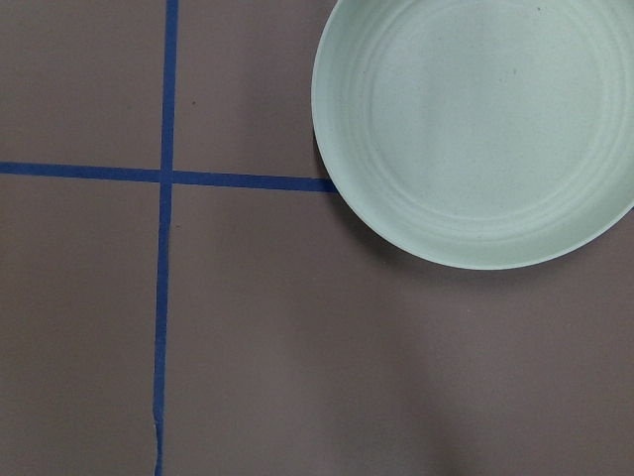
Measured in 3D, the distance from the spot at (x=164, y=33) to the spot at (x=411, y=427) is 36.0 centimeters.
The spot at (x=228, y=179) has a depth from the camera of 35.8 centimeters.
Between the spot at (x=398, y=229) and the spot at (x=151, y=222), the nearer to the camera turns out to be the spot at (x=398, y=229).
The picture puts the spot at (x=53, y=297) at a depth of 39.1 centimeters.
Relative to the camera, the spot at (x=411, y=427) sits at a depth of 35.3 centimeters.
